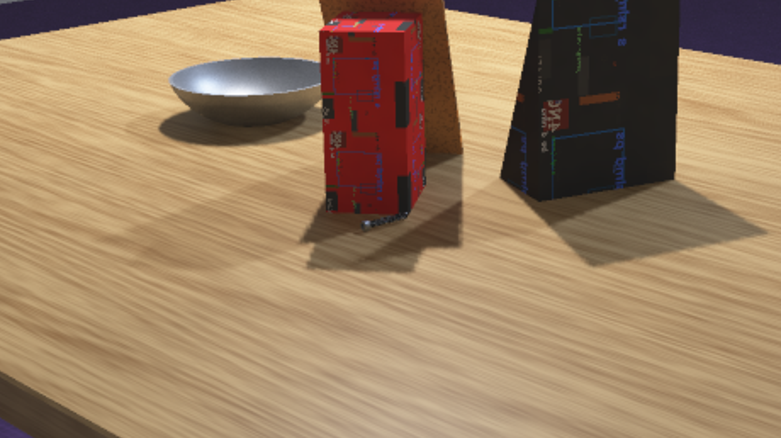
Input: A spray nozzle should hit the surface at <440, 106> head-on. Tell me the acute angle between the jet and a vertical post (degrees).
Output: 58 degrees.
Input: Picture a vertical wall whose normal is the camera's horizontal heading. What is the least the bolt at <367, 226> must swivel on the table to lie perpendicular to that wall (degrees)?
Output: 55 degrees.
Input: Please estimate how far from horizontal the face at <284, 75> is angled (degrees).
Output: 53 degrees.
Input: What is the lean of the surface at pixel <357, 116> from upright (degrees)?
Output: 0 degrees.
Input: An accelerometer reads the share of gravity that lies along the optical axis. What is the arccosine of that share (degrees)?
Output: 71 degrees.
